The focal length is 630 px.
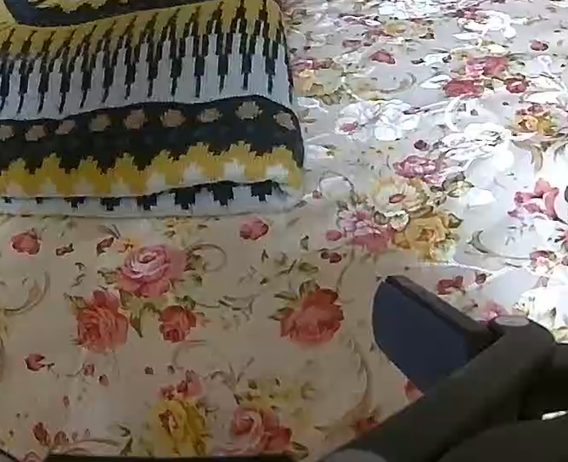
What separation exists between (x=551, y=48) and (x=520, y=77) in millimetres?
48

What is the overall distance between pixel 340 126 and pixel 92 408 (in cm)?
18.0

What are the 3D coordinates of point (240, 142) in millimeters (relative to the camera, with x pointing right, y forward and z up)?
(-18, 263, 37)

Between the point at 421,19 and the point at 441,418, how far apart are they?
376 millimetres

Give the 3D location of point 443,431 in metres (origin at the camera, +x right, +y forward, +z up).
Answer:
(0.019, 0.069, -0.023)

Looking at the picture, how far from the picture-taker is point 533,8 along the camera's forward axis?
403 mm

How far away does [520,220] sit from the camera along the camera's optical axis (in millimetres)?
257

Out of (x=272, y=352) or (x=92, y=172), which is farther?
(x=92, y=172)

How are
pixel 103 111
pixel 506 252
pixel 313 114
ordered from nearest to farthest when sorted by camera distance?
pixel 506 252 < pixel 103 111 < pixel 313 114

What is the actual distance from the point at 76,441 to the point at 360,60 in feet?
0.854

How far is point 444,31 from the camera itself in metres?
0.383

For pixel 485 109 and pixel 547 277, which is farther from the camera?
pixel 485 109

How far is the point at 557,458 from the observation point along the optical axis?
6.0 cm

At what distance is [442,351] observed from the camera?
0.350 ft

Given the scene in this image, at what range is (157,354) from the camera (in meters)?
0.238

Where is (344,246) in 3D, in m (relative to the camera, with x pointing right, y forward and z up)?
(0.025, 0.257, -0.007)

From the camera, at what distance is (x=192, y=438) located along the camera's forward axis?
220 mm

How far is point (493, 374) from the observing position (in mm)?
81

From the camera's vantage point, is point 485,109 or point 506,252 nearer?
point 506,252

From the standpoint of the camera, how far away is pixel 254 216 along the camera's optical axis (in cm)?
27.3

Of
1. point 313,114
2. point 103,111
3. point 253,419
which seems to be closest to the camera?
point 253,419

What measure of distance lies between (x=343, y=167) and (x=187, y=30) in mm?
106
